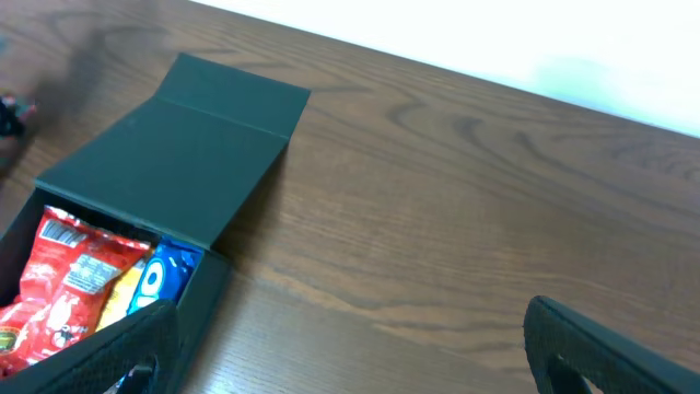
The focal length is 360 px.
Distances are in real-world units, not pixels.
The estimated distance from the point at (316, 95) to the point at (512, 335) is 37.3 cm.
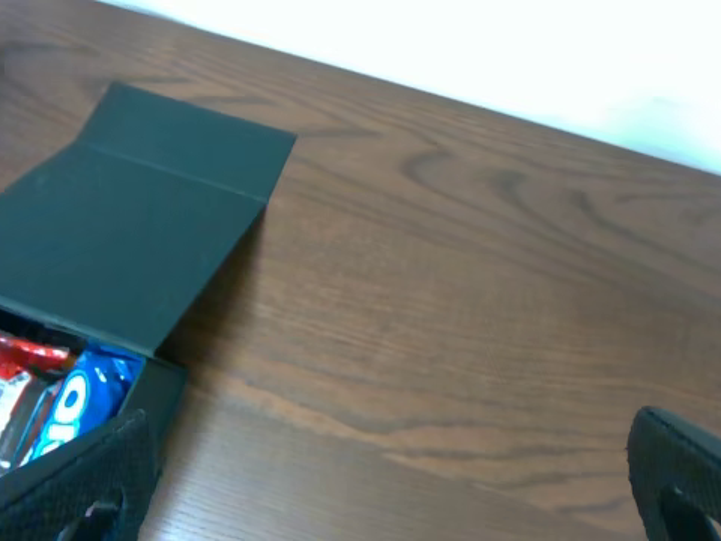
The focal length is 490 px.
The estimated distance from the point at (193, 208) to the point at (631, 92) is 41.6 cm.
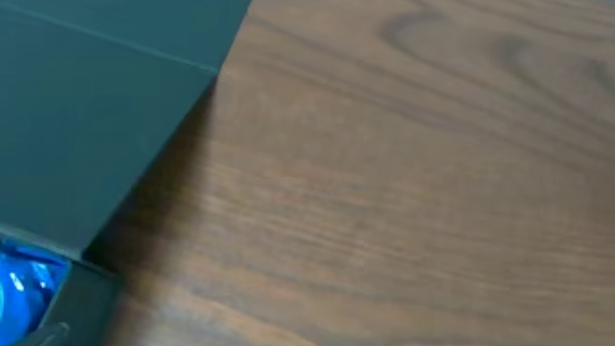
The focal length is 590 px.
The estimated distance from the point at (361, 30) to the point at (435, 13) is 6.4 cm.
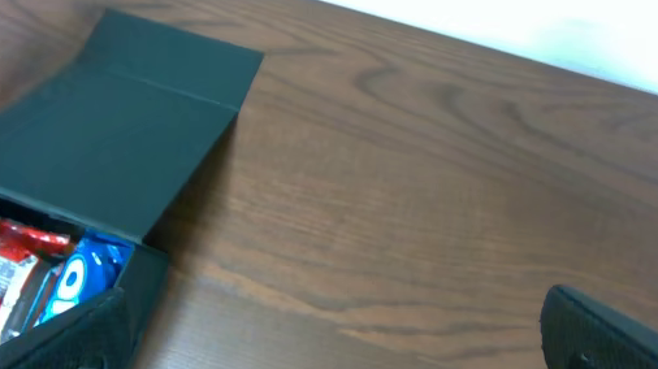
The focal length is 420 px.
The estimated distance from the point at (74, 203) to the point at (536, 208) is 43.0 cm.
